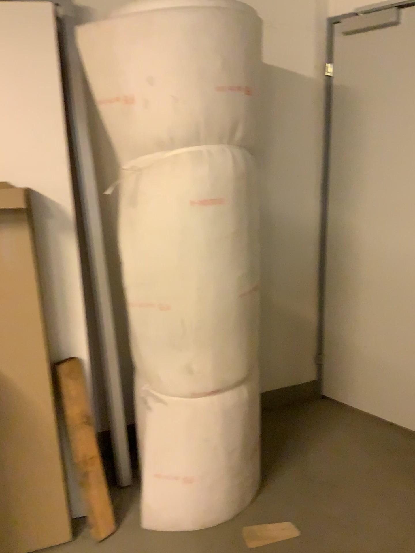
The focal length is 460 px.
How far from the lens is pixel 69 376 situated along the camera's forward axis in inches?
72.7

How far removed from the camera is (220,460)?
190 centimetres

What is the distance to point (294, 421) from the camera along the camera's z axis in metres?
2.63

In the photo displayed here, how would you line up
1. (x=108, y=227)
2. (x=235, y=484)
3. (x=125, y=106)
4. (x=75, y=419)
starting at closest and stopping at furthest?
1. (x=125, y=106)
2. (x=75, y=419)
3. (x=235, y=484)
4. (x=108, y=227)

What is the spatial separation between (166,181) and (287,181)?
1.10 meters

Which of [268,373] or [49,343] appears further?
[268,373]

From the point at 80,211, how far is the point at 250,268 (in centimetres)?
81

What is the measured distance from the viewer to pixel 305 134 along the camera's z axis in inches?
97.1

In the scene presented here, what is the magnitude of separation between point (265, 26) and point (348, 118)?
0.61m

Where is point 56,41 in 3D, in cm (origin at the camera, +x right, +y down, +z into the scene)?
(-60, -91, 183)

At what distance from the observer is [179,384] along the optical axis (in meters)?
1.77

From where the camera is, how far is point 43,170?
177 cm

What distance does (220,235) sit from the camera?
1.66 meters

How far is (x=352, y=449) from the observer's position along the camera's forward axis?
2365mm

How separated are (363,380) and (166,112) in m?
1.87

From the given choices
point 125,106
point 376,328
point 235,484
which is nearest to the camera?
point 125,106

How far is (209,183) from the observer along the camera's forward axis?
1594 mm

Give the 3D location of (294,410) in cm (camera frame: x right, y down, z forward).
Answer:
(52, 83, 274)

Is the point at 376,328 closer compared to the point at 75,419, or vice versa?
the point at 75,419

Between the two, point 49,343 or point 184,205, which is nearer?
point 184,205

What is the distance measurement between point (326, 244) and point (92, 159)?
1.35 metres

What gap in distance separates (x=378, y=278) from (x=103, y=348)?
143 cm

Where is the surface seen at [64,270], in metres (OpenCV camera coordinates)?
(-0.56, 0.00, 1.83)
